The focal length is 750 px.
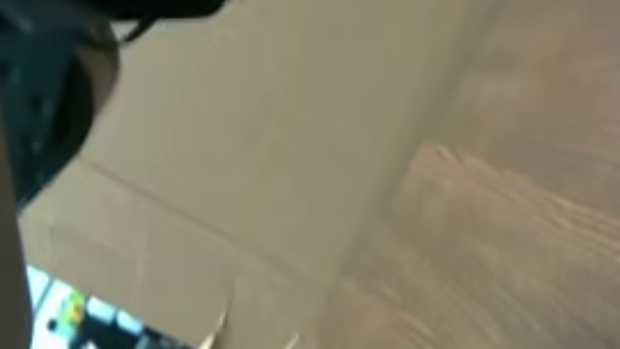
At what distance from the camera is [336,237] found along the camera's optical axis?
0.941m

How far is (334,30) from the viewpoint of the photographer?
89.4 cm

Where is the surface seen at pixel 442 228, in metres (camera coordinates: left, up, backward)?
(-0.130, -0.056, -0.764)

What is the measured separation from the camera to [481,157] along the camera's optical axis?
0.769m

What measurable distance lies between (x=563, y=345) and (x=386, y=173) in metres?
0.439

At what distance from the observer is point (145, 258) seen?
2.895ft

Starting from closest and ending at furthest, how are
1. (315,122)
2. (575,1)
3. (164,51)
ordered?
(575,1) → (164,51) → (315,122)

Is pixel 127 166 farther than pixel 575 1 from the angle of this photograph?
Yes

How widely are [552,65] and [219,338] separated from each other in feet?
1.639

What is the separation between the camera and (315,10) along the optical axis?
885 millimetres

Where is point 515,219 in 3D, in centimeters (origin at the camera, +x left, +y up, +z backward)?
(-17.4, -4.0, -65.9)

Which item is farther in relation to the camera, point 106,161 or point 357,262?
point 357,262

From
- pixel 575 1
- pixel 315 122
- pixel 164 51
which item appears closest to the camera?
pixel 575 1

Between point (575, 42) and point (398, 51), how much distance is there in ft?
0.795

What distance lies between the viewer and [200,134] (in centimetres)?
87.7

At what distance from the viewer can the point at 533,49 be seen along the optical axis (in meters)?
0.778

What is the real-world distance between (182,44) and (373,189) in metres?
0.292

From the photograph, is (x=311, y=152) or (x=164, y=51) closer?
(x=164, y=51)

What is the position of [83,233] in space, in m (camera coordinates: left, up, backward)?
(0.270, -0.070, -0.859)

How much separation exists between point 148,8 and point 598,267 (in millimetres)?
456

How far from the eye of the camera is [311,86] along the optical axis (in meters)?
0.899

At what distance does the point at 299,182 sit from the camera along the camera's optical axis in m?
0.917

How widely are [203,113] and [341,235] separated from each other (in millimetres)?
231
